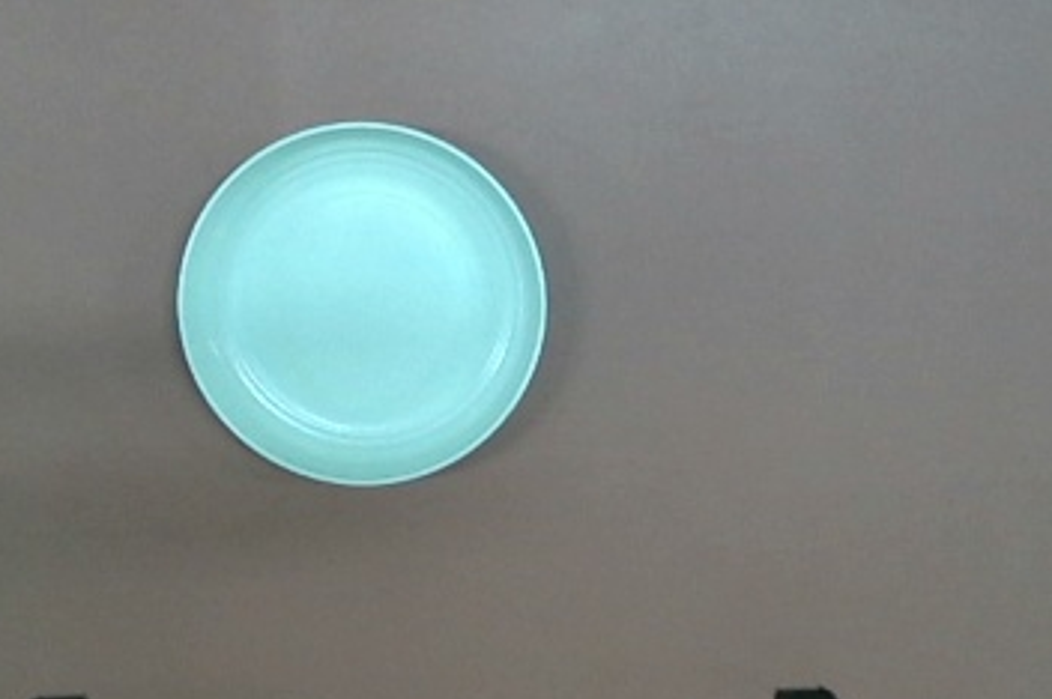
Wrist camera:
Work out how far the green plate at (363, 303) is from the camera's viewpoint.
That's 25.1 inches.

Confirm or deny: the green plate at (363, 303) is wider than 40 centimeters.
no

